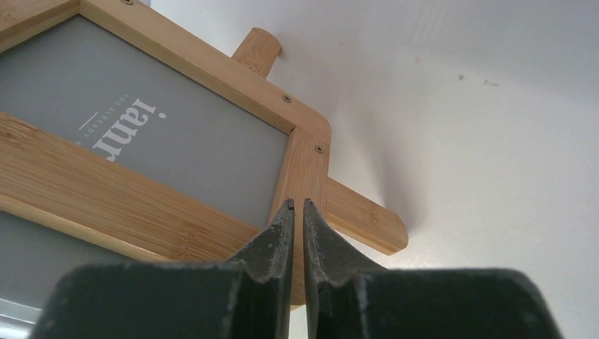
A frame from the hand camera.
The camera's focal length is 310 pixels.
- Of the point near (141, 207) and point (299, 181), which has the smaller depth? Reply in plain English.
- Of the point near (141, 207) and point (299, 181), the one in front from the camera's view is the point near (141, 207).
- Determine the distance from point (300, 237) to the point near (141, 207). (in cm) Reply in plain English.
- The distance separating point (300, 237) and the point near (141, 207) is roughly 7.2 centimeters.
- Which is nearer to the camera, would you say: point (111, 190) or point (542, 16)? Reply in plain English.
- In the comparison between point (111, 190) and point (542, 16), the closer to the camera is point (111, 190).
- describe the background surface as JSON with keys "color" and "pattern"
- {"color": "white", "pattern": "plain"}
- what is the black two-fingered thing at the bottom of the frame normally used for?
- It's a gripper, used for grasping and holding objects.
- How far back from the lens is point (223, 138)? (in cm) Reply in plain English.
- The distance between the camera and point (223, 138) comes out to 17.4 centimeters.
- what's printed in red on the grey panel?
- The lettering on the grey panel is white, not red.
